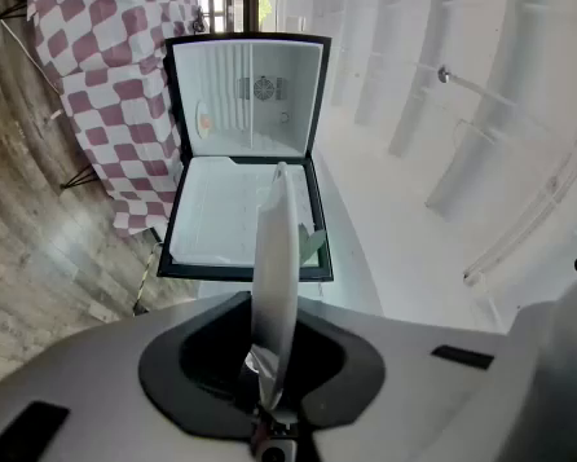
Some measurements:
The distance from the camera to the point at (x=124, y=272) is 48.5 in.
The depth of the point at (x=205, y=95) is 23.9 in.
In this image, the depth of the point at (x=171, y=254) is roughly 17.8 in.
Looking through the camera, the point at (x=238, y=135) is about 28.3 in away.
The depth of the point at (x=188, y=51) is 15.7 in.
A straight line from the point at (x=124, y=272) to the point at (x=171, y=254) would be 50.5 in long.
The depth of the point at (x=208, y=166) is 22.0 in.
